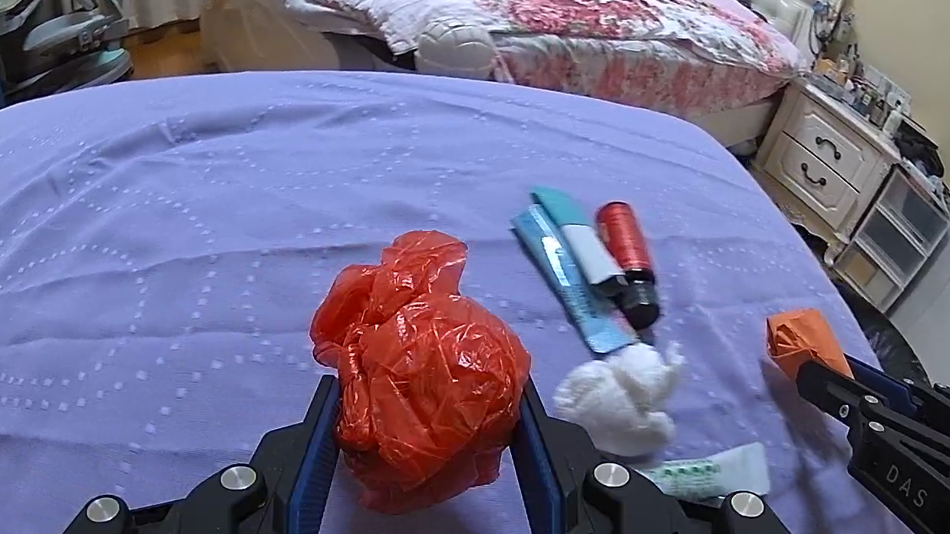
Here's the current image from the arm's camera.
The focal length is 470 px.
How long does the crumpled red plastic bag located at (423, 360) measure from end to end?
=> 62 mm
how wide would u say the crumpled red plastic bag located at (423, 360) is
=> 43 mm
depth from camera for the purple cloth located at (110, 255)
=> 199 mm
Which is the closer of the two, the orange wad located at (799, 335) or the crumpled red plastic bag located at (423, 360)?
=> The crumpled red plastic bag
